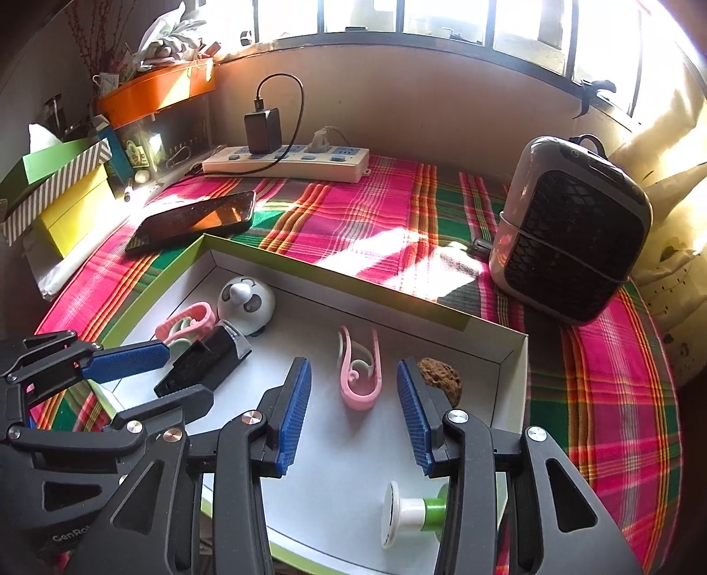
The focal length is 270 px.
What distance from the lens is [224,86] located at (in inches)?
15.37

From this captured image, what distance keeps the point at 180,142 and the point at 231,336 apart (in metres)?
0.49

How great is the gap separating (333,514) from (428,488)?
1.97 inches

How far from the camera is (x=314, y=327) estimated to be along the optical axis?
0.575 ft

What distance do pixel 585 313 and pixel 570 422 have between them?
8.4cm

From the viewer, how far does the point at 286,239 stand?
0.24 meters

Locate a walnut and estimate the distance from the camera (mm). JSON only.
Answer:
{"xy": [440, 374], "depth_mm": 127}

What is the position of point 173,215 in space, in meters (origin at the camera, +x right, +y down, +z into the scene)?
(-0.211, -0.096, 0.263)

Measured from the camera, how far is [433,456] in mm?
66

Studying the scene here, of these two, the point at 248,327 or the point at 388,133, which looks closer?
the point at 248,327

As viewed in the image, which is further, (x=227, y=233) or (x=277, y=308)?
(x=227, y=233)

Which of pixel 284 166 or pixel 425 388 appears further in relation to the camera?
pixel 284 166

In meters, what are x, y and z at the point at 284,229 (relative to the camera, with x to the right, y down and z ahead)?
(-0.065, -0.064, 0.250)

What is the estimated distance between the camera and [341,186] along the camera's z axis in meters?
0.32

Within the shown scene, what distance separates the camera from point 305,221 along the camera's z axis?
0.836 ft

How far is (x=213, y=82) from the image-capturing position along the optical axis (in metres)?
0.36

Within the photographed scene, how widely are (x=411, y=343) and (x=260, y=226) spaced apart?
184 mm

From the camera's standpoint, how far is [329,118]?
0.40m
